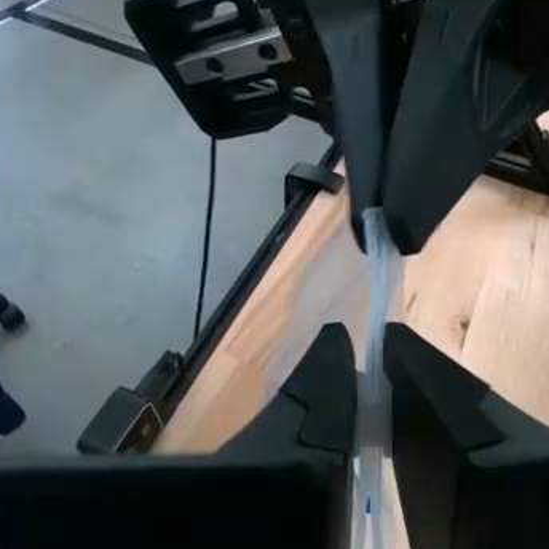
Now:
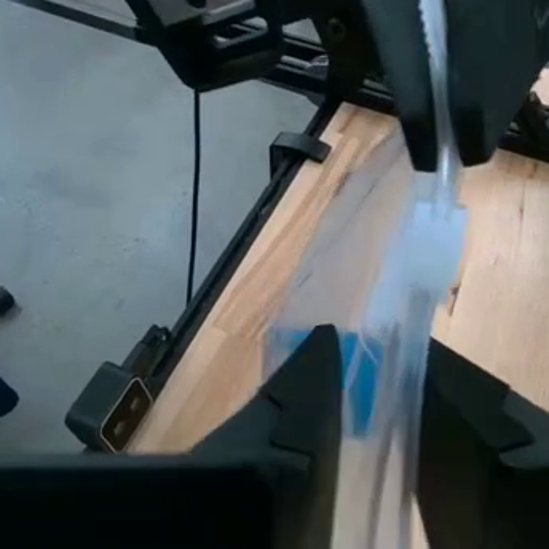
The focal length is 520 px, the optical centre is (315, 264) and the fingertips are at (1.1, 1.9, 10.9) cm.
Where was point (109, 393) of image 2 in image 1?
[121, 417]
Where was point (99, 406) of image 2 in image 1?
[112, 430]
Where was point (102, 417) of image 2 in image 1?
[115, 441]
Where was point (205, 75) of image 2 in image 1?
[222, 126]
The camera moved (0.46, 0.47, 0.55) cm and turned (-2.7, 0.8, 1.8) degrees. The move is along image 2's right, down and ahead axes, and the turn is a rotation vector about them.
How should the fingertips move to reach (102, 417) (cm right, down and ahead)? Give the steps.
Match in image 1: (115, 441)
Lens distortion: small, but the parallax is too slight for a reliable depth
Depth ≈ 31.9 cm
Right of the camera = (x - centre x) · depth / focal length = (102 - 315) · 31.9 / 520 = -13.1 cm
Down from the camera = (y - centre y) · depth / focal length = (417 - 264) · 31.9 / 520 = 9.4 cm
From the fingertips = (right, down, depth) - fingertips = (-13.1, 9.4, 31.9) - (1.1, 1.9, 10.9) = (-14.2, 7.5, 21.0) cm
Between the fingers? no
